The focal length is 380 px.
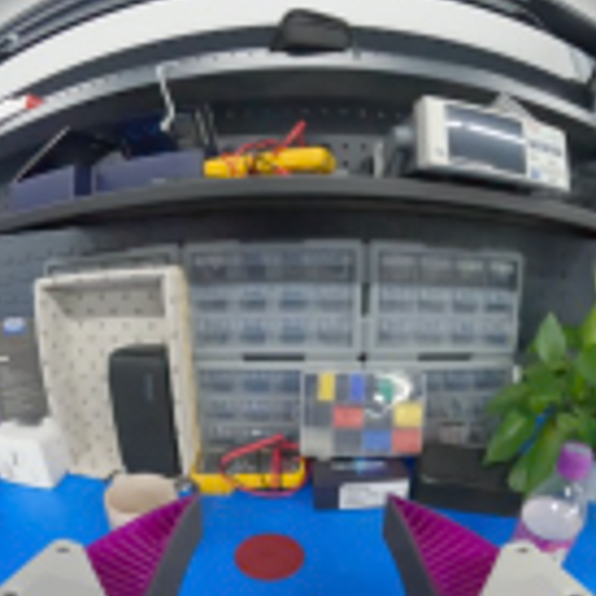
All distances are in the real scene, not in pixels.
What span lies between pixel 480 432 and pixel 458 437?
0.046m

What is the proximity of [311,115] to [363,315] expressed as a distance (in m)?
0.415

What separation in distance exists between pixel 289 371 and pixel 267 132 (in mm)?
463

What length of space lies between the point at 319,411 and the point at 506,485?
1.004 feet

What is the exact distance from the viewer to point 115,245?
743mm

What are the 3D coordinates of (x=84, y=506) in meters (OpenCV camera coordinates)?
(-0.333, 0.312, 0.455)

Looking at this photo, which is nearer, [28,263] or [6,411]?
[6,411]

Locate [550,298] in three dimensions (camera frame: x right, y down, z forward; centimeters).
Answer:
(58.2, -2.1, 74.0)

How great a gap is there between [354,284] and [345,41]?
385 mm

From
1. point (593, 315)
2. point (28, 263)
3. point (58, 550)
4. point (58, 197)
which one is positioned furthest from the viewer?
point (28, 263)

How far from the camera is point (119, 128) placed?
57.6cm

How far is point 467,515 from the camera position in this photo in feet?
1.474

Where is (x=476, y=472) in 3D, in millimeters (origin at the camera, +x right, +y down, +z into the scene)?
(263, 243, 468)

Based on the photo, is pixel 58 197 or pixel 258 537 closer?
pixel 258 537

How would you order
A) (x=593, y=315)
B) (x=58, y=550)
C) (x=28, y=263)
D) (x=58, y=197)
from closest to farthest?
(x=58, y=550) < (x=593, y=315) < (x=58, y=197) < (x=28, y=263)

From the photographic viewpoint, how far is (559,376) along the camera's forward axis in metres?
0.426

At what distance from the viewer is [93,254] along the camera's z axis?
0.587m

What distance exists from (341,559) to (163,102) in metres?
0.777

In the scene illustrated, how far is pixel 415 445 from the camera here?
54.4 cm

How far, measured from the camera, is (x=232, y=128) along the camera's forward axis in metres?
0.707

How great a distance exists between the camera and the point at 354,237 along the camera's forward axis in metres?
0.728

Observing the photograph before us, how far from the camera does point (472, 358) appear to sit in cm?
59.7

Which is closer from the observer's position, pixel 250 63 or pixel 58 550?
pixel 58 550
